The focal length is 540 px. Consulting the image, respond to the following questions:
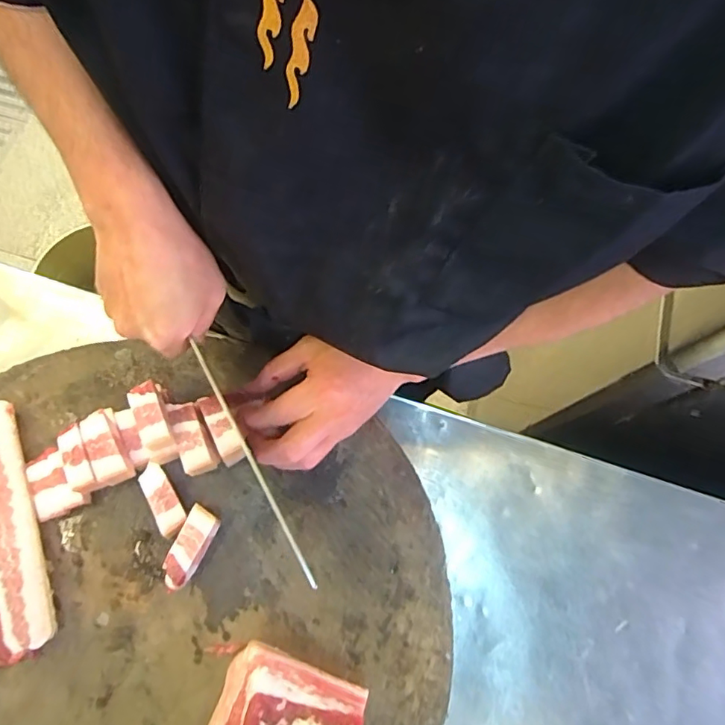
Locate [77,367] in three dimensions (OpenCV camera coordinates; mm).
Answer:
(-252, 4, 449)

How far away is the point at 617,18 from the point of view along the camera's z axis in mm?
180

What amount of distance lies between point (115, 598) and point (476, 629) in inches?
11.89

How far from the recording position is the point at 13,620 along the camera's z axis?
36.4 cm

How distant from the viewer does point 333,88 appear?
229 mm

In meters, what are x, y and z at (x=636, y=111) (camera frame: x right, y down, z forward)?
(0.102, -0.095, 0.209)

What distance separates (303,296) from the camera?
0.333m

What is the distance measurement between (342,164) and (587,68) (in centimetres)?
11.7

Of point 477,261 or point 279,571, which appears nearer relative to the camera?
point 477,261

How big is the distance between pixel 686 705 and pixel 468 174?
0.481 metres

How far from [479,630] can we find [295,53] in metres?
0.469

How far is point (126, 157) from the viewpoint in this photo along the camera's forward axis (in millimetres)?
294

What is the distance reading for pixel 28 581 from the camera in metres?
0.375

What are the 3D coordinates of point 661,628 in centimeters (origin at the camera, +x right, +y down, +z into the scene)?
(25.1, 22.4, 49.7)

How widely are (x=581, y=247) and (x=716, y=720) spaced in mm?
446

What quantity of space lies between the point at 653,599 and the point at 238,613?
0.356m

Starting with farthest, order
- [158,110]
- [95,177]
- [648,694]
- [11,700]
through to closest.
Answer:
[648,694] > [11,700] > [95,177] > [158,110]

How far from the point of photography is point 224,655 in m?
0.394

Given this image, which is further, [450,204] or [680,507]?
[680,507]

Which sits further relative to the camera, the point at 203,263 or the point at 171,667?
the point at 171,667

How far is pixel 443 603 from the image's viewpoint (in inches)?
16.45

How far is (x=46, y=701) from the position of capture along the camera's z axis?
37.7 centimetres

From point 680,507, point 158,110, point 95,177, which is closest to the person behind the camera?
point 158,110
